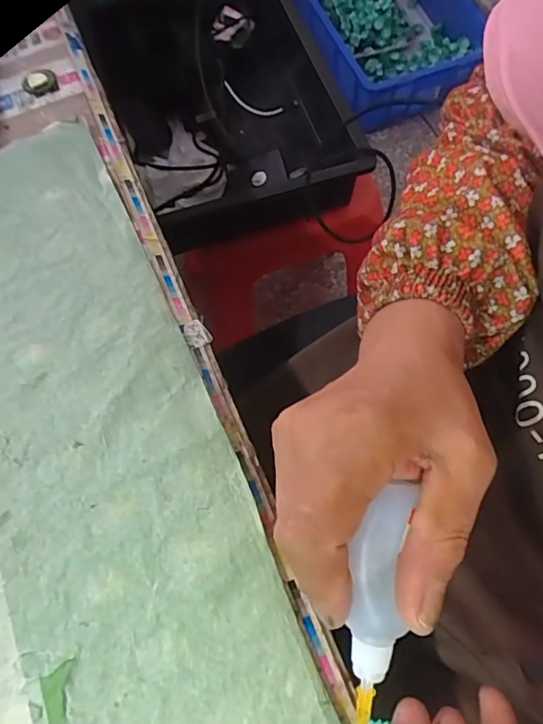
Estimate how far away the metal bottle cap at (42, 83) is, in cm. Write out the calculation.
Opposite edges: (22, 84), (58, 84)
Real size: about 3.1 cm
Apparent size = 58 - 22 = 36 px
Focal length: about 500 px
Depth = focal length * real size / apparent size = 500 * 3.1 / 36 = 43.1 cm
